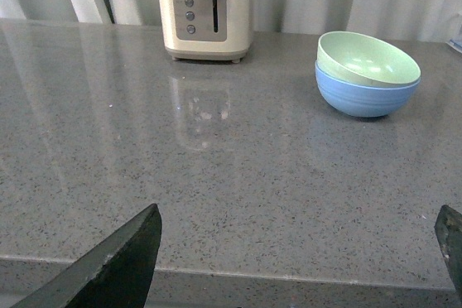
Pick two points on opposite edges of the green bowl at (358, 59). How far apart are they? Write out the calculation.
Actual size ≈ 13.2 cm
Opposite edges: (318, 49), (420, 74)
Size in the image = √((420 - 318)² + (74 - 49)²) = 105 px
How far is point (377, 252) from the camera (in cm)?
24.7
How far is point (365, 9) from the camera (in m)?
0.75
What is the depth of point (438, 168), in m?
0.34
